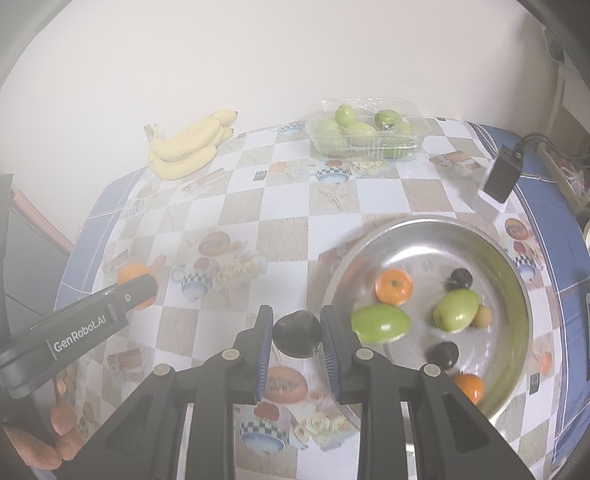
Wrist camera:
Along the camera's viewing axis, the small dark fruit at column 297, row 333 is 10.9 centimetres out.
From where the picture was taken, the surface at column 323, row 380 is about 19.2 centimetres away.
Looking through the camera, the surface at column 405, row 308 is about 20.4 centimetres away.
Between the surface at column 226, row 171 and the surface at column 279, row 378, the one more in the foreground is the surface at column 279, row 378.
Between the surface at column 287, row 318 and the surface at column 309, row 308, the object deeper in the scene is the surface at column 309, row 308.
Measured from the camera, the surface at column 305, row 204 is 29.5 centimetres away.
